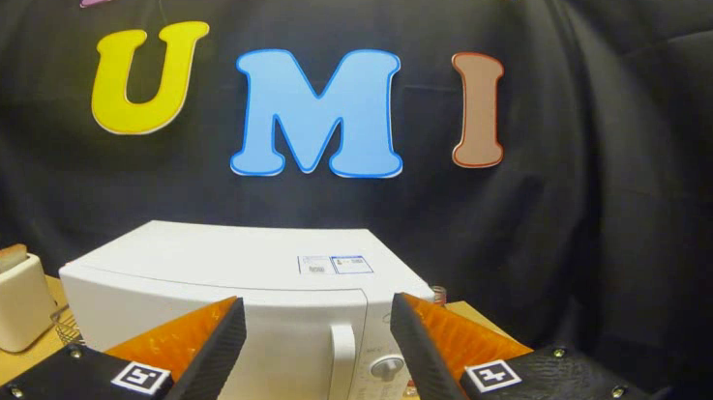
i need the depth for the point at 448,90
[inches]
Its depth is about 25 in.
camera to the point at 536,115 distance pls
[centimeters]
Depth: 68 cm.
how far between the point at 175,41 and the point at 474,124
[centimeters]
They're about 71 cm apart.
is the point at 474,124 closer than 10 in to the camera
No.
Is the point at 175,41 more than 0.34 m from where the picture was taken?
Yes.
